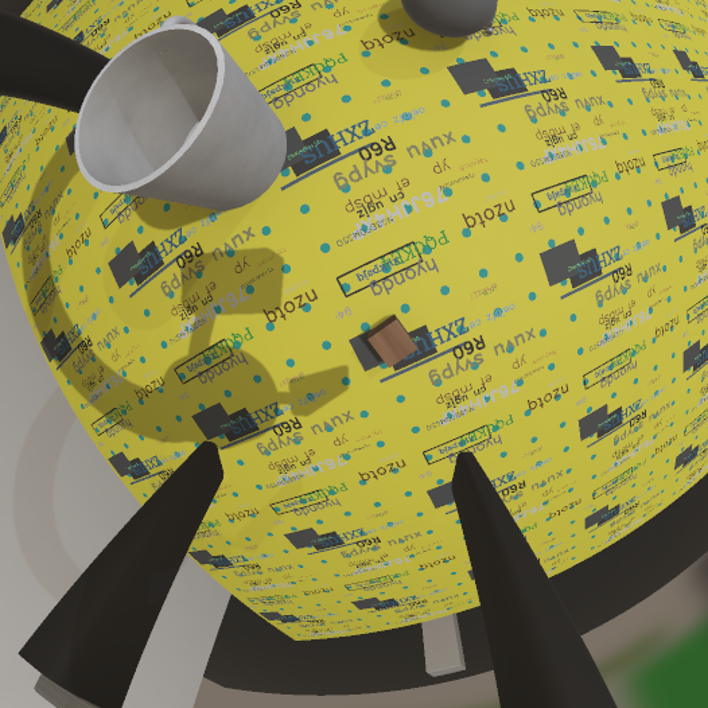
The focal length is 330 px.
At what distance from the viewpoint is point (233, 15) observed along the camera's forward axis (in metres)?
0.148

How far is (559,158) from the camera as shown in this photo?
17.8 centimetres

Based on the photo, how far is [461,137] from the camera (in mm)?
181

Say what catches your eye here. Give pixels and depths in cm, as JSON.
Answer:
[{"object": "mug", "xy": [166, 117], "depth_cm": 14.8}, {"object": "block", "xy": [392, 341], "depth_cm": 20.8}, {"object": "ball", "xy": [448, 11], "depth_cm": 11.3}]

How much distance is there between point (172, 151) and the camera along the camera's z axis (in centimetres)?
17.5

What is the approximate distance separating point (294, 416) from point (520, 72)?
12.73 inches

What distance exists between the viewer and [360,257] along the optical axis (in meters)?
0.211

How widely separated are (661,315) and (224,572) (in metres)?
0.560

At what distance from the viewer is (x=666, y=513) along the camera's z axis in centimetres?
142.1

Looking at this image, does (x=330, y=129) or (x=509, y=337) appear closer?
(x=330, y=129)

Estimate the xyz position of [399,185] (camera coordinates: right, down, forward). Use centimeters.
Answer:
(2.9, -11.1, 19.4)

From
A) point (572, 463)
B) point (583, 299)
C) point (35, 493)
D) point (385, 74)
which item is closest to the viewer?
point (385, 74)

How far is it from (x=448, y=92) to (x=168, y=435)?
36.0 centimetres

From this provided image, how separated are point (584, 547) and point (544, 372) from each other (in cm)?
28.7

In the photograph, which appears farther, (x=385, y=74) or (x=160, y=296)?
(x=160, y=296)

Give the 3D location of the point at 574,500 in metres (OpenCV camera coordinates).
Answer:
(0.235, 0.155, 0.271)

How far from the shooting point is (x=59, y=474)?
0.347m

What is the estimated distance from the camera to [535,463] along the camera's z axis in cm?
25.6
